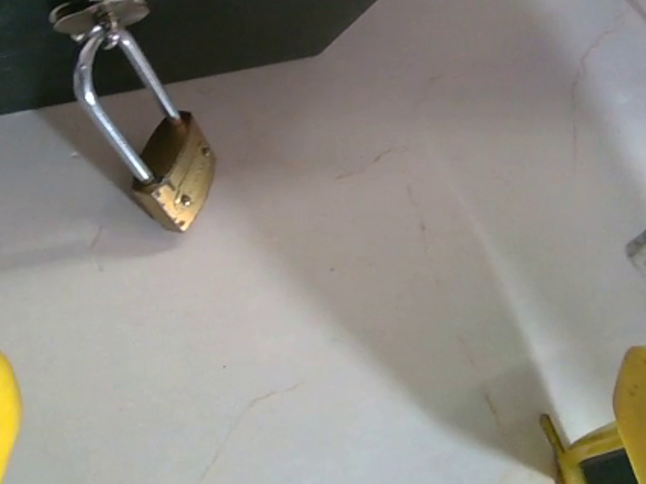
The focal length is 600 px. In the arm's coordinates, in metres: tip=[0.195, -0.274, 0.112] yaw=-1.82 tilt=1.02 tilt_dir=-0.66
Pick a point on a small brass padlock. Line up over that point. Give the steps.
Small brass padlock: pixel (172, 170)
Spot straight below the gripper: (126, 409)
Offset right in the picture: about -0.002 m
Offset up in the picture: about 0.064 m
Picture right, in the arm's axes = (cos(yaw), sin(yaw)) = (cos(-1.82), sin(-1.82)) = (-0.247, -0.969)
Picture up, in the arm's axes = (-sin(yaw), cos(yaw)) = (0.969, -0.247)
Move = offset right * picture right + offset up * picture up = -0.002 * (-0.247, -0.969) + 0.064 * (0.969, -0.247) = (0.063, -0.014) m
Goal = tip + move = (0.195, -0.274) + (0.063, -0.014) = (0.258, -0.288) m
Distance to move = sqrt(0.063^2 + (-0.014)^2) = 0.065 m
Lined up before moving (within 0.02 m)? 0.065 >= 0.02, so no
